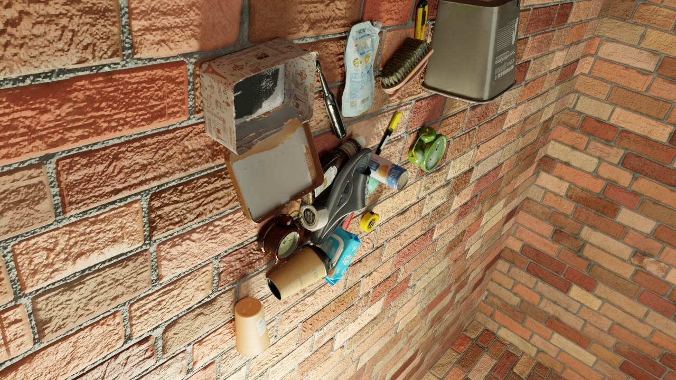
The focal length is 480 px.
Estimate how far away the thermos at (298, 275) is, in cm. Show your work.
Edge pixels: (268, 286), (327, 255)
True size across the view ≈ 15.3 cm
Size in pixels = √((327 − 268)² + (286 − 255)²) = 67 px
Distance from the camera = focal length × true size ÷ size in pixels = 480 × 15.3 ÷ 67 = 109.6 cm
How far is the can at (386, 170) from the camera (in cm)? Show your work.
Edge pixels: (368, 163), (406, 182)
True size across the view ≈ 10.0 cm
Size in pixels = √((406 − 368)² + (182 − 163)²) = 42 px
Distance from the camera = focal length × true size ÷ size in pixels = 480 × 10.0 ÷ 42 = 114.3 cm
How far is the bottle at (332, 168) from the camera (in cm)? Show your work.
Edge pixels: (359, 134), (302, 201)
True size across the view ≈ 19.2 cm
Size in pixels = √((359 − 302)² + (201 − 134)²) = 88 px
Distance from the camera = focal length × true size ÷ size in pixels = 480 × 19.2 ÷ 88 = 104.7 cm
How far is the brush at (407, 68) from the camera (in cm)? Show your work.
Edge pixels: (426, 41), (383, 90)
True size across the view ≈ 14.6 cm
Size in pixels = √((426 − 383)² + (90 − 41)²) = 65 px
Distance from the camera = focal length × true size ÷ size in pixels = 480 × 14.6 ÷ 65 = 107.8 cm
